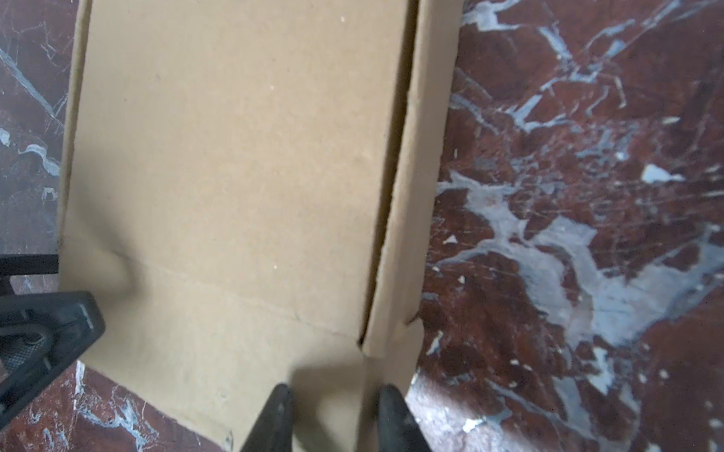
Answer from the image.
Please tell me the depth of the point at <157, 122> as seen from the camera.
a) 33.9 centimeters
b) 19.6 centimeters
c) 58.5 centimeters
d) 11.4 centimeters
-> d)
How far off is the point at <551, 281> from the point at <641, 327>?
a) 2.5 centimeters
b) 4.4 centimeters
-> a)
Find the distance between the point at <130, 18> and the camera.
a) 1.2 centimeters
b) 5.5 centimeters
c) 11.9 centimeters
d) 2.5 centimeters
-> c)
